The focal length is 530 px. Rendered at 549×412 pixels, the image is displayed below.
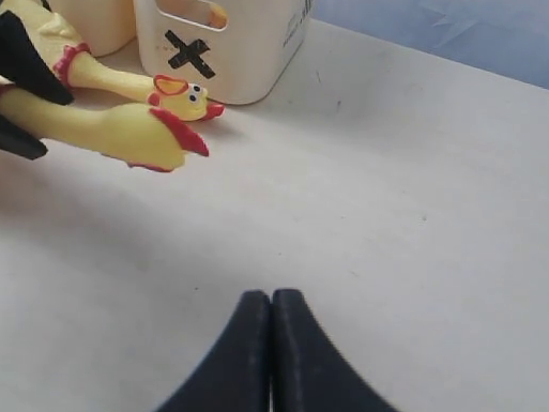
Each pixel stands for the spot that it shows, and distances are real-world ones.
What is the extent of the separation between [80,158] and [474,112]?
0.446 metres

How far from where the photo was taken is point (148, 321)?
0.389 meters

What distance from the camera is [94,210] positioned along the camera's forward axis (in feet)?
1.491

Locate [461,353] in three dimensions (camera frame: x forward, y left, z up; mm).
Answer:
(405, -141, -111)

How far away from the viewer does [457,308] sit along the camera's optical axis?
1.419 feet

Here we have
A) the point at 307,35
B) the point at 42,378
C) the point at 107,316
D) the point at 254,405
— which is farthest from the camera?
the point at 307,35

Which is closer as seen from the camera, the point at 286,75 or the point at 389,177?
the point at 389,177

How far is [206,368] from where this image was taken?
0.085 meters

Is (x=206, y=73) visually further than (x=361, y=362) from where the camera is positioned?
Yes

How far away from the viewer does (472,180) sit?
0.545m

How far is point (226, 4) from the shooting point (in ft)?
1.570

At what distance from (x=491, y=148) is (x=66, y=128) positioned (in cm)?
44.8

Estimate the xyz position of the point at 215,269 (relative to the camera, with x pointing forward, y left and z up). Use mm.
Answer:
(428, 48, -51)

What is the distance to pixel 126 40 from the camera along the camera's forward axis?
62.1cm

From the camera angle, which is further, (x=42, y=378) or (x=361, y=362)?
(x=361, y=362)

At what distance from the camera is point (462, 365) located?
0.398 metres

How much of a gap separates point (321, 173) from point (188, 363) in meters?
0.233

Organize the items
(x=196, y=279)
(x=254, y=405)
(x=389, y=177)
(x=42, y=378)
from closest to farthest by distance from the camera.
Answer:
1. (x=254, y=405)
2. (x=42, y=378)
3. (x=196, y=279)
4. (x=389, y=177)

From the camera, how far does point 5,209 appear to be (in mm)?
444

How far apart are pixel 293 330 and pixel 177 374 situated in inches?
11.51

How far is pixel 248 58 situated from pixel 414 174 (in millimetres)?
206

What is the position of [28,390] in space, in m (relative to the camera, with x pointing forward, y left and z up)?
(0.346, 0.158, -0.118)

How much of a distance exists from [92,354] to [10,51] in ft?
0.692
